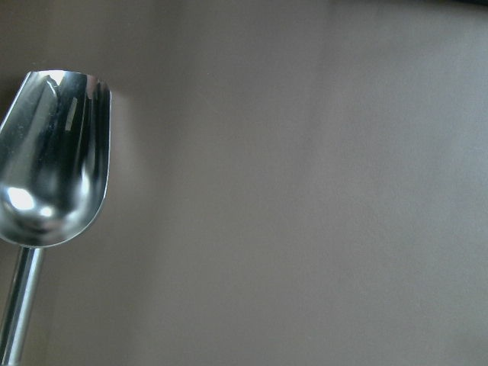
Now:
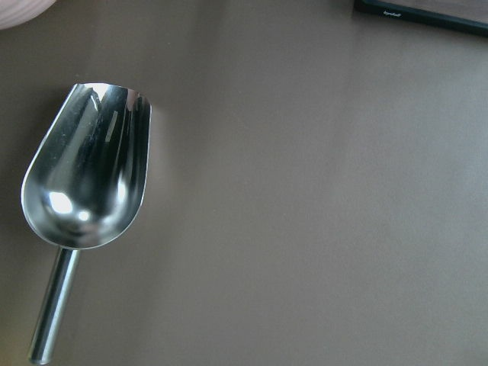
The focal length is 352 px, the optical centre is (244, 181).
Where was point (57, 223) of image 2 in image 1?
[18, 221]
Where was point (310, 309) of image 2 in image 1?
[292, 299]
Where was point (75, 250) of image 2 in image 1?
[37, 248]
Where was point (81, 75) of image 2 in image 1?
[38, 63]
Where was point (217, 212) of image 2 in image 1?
[190, 202]
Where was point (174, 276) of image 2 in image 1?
[149, 270]
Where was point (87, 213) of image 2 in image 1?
[50, 209]
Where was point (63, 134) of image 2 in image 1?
[20, 126]
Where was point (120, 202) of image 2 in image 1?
[84, 196]
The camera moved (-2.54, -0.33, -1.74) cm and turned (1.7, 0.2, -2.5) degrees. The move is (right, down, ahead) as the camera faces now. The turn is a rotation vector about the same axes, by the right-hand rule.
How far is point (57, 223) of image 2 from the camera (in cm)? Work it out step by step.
Match in image 1: (18, 221)
Lens distortion: small
Without the rotation = (18, 221) rotated by (-1.7, -0.2, 2.5) degrees = (14, 222)
Shift in x = 14 - 57 = -43 px
Pixels from centre = 14 - 244 = -230 px
Depth = (focal length × move right - pixels from centre × move ahead) / shift = (352 × (-2.54) - (-230) × (-1.74)) / (-43) = (-894.08 - 400.2) / (-43) = -1294.28 / (-43) = 30.1 cm
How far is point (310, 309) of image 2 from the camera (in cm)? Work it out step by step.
Match in image 1: (292, 299)
Lens distortion: small
Without the rotation = (292, 299) rotated by (-1.7, -0.2, 2.5) degrees = (286, 313)
Shift in x = 286 - 310 = -24 px
Pixels from centre = 286 - 244 = 42 px
Depth = (focal length × move right - pixels from centre × move ahead) / shift = (352 × (-2.54) - 42 × (-1.74)) / (-24) = (-894.08 - (-73.08)) / (-24) = -821 / (-24) = 34.2 cm
